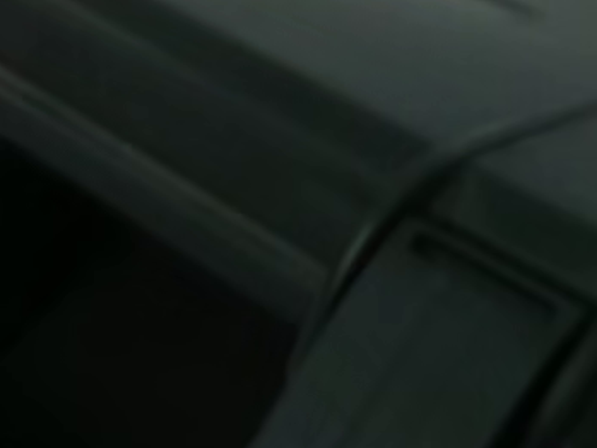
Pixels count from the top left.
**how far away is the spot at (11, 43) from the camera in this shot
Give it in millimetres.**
roughly 155 millimetres

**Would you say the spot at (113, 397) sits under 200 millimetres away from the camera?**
no

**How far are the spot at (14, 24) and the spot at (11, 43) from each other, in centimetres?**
roughly 0.3 centimetres

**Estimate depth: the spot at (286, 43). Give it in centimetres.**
roughly 14.4 centimetres

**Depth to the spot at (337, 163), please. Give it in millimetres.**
roughly 128 millimetres

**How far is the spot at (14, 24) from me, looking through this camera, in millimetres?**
roughly 154 millimetres

